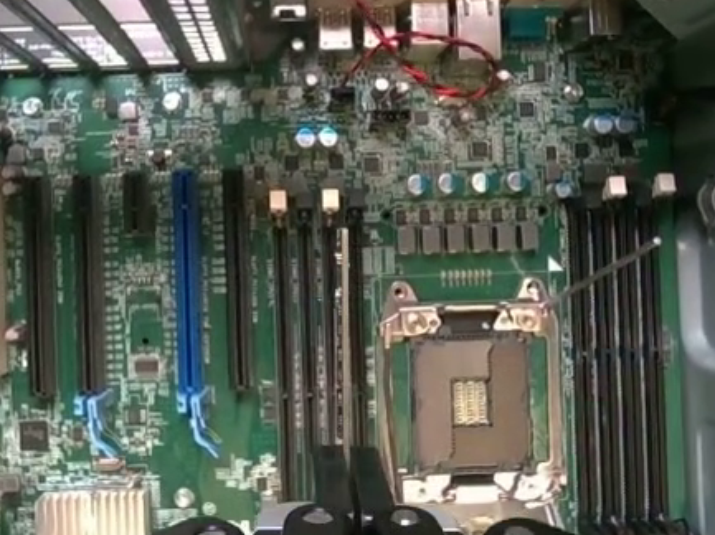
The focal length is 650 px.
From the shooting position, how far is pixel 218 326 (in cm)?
26.9

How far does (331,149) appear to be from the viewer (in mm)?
271

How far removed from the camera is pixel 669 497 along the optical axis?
0.291 m

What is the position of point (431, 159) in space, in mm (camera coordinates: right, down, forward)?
(31, -46, 275)

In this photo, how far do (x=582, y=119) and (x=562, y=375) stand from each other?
0.109 m

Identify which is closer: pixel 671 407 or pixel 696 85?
pixel 696 85

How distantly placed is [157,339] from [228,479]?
0.065 metres

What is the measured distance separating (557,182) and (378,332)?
0.098m

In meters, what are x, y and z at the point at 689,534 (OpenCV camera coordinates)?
(0.134, 0.108, 0.284)

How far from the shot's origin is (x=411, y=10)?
246 millimetres

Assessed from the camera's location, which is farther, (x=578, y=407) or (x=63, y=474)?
(x=578, y=407)

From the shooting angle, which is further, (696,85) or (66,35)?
(696,85)

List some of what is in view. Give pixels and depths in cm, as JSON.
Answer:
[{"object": "ram", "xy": [347, 349], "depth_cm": 27.3}, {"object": "CPU socket", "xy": [471, 398], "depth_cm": 28.1}]

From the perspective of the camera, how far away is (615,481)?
0.947 ft

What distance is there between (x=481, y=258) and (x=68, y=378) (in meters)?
0.180

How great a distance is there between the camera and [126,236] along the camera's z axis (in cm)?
26.3

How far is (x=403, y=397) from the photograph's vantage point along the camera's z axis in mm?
278

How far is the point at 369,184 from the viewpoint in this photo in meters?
0.273
